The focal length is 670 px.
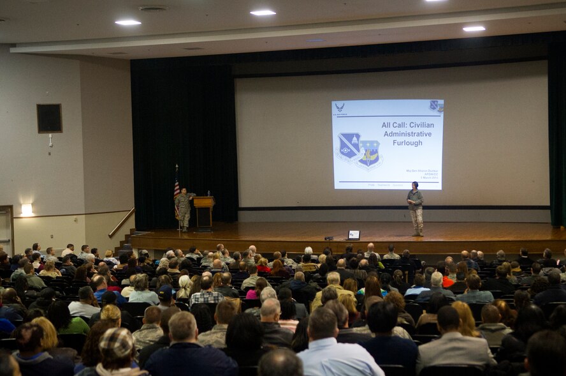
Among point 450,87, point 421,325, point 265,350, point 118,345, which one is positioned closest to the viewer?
point 118,345

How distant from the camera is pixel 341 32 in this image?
13.9 m

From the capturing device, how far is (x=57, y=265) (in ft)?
37.4

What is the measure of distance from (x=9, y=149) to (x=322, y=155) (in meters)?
7.97

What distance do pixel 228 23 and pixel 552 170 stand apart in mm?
8181

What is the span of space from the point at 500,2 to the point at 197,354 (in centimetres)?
1061

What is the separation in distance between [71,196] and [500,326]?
13474 millimetres

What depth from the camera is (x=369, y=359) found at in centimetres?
323

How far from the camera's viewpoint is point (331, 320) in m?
3.40

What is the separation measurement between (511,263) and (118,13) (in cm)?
823

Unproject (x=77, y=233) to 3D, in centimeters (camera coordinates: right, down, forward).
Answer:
(-504, 113, 1638)

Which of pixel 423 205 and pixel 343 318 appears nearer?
pixel 343 318

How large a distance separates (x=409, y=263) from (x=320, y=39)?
20.9ft

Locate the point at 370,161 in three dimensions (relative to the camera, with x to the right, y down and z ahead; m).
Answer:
(2.29, -0.69, 17.58)

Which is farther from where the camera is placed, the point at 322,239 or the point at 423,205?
the point at 423,205

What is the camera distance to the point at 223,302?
4750 millimetres

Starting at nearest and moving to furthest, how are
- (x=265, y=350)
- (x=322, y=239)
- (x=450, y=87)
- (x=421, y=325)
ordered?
(x=265, y=350)
(x=421, y=325)
(x=322, y=239)
(x=450, y=87)

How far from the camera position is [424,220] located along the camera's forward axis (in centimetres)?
1759

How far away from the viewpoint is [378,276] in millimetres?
8039

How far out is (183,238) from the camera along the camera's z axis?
1546 centimetres

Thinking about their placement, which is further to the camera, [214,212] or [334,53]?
[214,212]

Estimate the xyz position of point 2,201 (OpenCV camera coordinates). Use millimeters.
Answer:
(-6654, 317, 15828)

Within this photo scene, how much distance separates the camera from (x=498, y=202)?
1689cm
